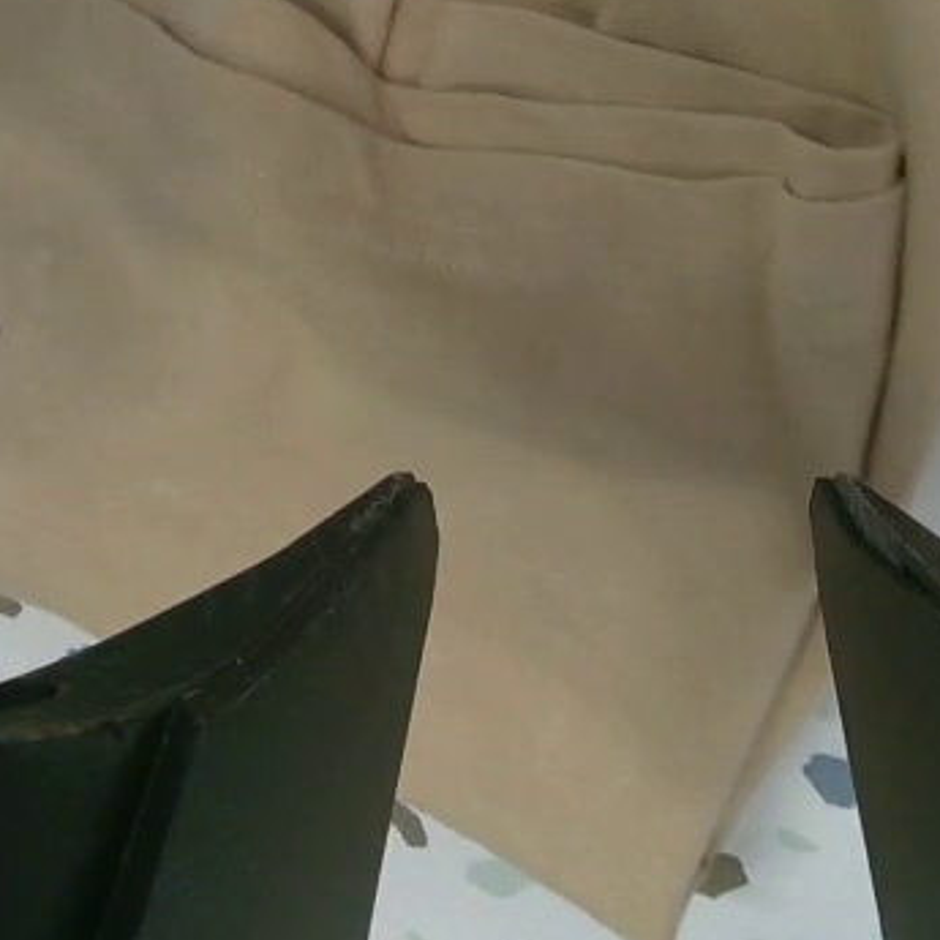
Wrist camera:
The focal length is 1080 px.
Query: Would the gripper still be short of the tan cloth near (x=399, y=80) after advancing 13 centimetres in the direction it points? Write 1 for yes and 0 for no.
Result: 0
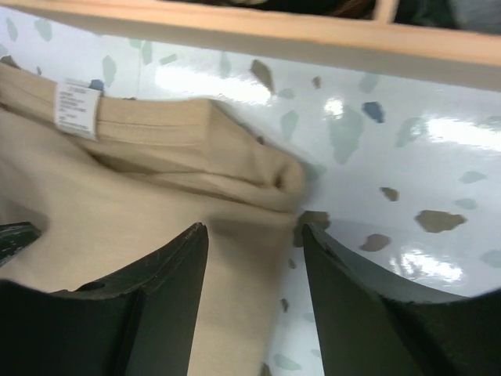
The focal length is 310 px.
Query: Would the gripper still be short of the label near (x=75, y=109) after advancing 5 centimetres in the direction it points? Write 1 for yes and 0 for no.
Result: 1
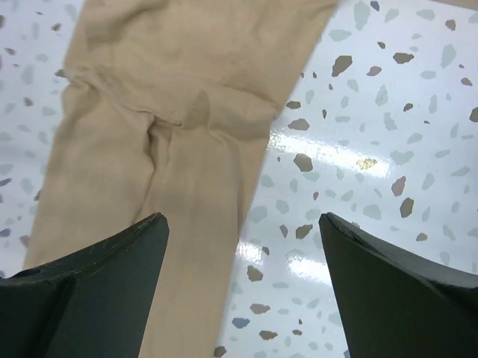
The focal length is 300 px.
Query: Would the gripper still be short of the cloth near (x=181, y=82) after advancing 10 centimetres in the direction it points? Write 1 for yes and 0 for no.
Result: 1
